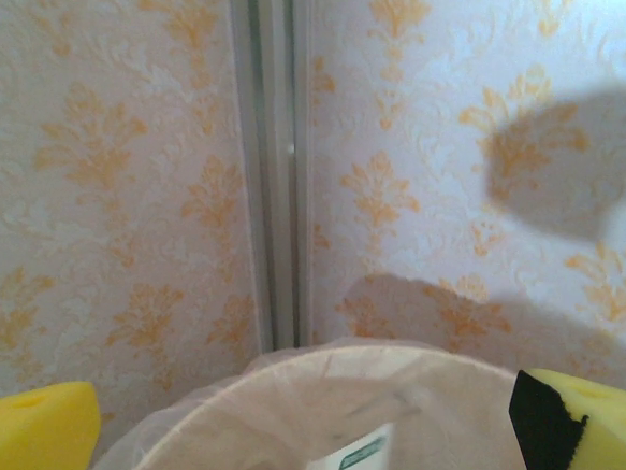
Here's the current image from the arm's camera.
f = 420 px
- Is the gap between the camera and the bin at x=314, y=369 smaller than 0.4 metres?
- Yes.
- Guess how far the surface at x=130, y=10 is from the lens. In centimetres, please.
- Its depth is about 19.5 centimetres.
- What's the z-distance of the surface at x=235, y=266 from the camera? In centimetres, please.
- It's about 33.0 centimetres away.
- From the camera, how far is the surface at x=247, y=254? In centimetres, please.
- 33.6 centimetres or so.
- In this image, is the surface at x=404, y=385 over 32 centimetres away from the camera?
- No.
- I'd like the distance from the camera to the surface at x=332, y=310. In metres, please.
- I'd say 0.367 metres.
